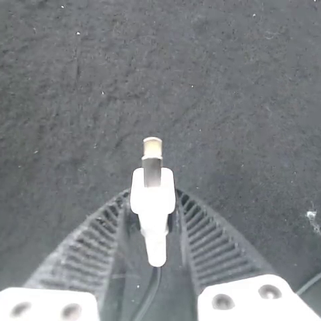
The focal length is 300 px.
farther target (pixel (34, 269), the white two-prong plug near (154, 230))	pixel (34, 269)
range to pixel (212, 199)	18.2 centimeters
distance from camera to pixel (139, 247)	17.7 centimeters
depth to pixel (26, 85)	19.7 centimeters
